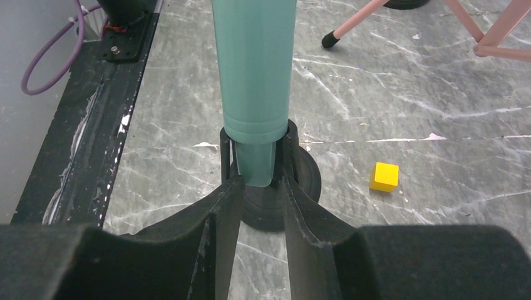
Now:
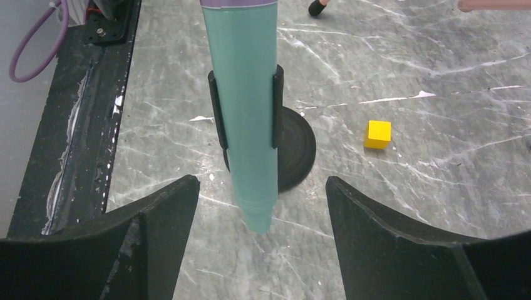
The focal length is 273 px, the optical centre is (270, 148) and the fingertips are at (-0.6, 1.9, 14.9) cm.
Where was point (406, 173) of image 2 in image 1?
[411, 220]
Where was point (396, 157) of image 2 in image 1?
[402, 202]
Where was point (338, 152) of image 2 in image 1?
[342, 192]
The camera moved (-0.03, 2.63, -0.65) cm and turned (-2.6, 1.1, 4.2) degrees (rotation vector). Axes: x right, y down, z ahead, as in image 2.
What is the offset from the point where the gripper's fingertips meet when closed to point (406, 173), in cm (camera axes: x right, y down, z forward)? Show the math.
In image 1: (411, 220)
Lens distortion: small
Without the rotation = (411, 220) rotated by (2.6, -1.1, -4.2) degrees = (407, 196)
Parallax in y = 196 - 173 = 23 px
Pixels from centre = 196 - 148 = 48 px
Depth = (focal length * move down - pixels from centre * move ahead) / parallax = (273 * 2.63 - 48 * (-0.65)) / 23 = (717.99 - (-31.2)) / 23 = 749.19 / 23 = 32.6 cm
Right of the camera = (x - centre x) * depth / focal length = (406 - 270) * 32.6 / 273 = 16.2 cm
Down from the camera = (y - centre y) * depth / focal length = (173 - 148) * 32.6 / 273 = 3.0 cm
From the fingertips = (right, down, depth) - fingertips = (16.2, 3.0, 32.6) - (-0.6, 1.9, 14.9) = (16.8, 1.1, 17.7) cm
Is that point where the fingertips would close? no
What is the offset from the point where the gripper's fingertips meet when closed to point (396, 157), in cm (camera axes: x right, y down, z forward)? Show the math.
In image 1: (402, 202)
Lens distortion: small
Without the rotation = (402, 202) rotated by (2.6, -1.1, -4.2) degrees = (398, 179)
Parallax in y = 179 - 157 = 22 px
Pixels from centre = 179 - 148 = 31 px
Depth = (focal length * move down - pixels from centre * move ahead) / parallax = (273 * 2.63 - 31 * (-0.65)) / 22 = (717.99 - (-20.15)) / 22 = 738.14 / 22 = 33.6 cm
Right of the camera = (x - centre x) * depth / focal length = (396 - 270) * 33.6 / 273 = 15.5 cm
Down from the camera = (y - centre y) * depth / focal length = (157 - 148) * 33.6 / 273 = 1.1 cm
From the fingertips = (right, down, depth) - fingertips = (15.5, 1.1, 33.6) - (-0.6, 1.9, 14.9) = (16.1, -0.8, 18.7) cm
Is that point where the fingertips would close? no
